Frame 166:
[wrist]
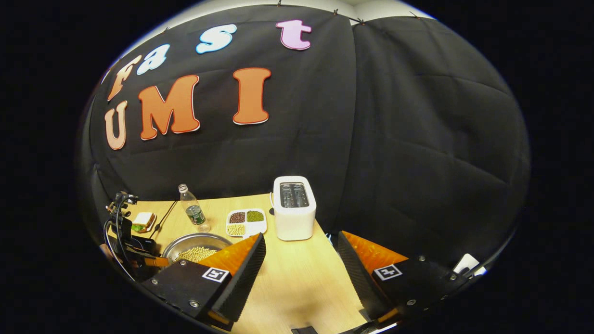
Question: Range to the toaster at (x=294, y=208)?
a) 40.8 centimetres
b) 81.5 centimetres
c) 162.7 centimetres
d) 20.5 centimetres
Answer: a) 40.8 centimetres

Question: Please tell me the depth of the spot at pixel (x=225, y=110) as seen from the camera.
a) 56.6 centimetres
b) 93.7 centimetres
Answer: a) 56.6 centimetres

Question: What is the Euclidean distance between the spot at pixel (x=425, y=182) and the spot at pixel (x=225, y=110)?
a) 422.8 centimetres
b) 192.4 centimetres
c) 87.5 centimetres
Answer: c) 87.5 centimetres

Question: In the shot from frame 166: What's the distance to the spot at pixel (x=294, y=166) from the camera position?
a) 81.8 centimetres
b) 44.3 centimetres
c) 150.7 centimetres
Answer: a) 81.8 centimetres

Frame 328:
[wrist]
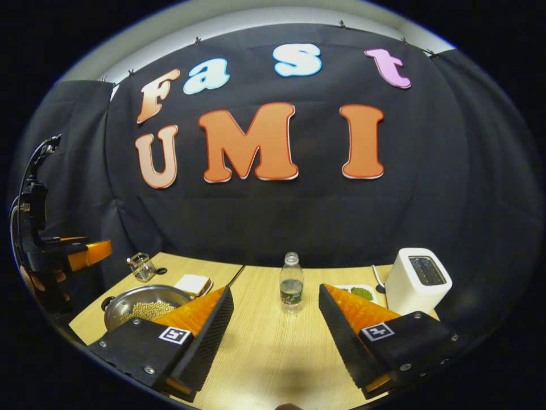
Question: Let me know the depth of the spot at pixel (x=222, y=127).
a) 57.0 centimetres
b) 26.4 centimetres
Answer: a) 57.0 centimetres

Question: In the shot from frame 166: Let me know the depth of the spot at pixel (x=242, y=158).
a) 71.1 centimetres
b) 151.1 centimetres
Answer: a) 71.1 centimetres

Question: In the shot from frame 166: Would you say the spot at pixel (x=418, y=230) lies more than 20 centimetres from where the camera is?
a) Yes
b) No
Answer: a) Yes

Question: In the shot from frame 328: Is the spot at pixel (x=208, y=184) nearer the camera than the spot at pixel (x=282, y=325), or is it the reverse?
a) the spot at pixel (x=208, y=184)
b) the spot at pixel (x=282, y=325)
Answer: b) the spot at pixel (x=282, y=325)

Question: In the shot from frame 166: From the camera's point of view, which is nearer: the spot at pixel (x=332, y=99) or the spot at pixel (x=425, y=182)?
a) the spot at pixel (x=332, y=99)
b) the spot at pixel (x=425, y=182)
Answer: b) the spot at pixel (x=425, y=182)

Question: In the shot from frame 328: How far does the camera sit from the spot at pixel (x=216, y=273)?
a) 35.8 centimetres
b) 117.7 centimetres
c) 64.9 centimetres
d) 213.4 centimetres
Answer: c) 64.9 centimetres

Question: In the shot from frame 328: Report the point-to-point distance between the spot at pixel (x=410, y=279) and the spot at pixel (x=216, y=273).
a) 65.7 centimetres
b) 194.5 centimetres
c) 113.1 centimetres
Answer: a) 65.7 centimetres

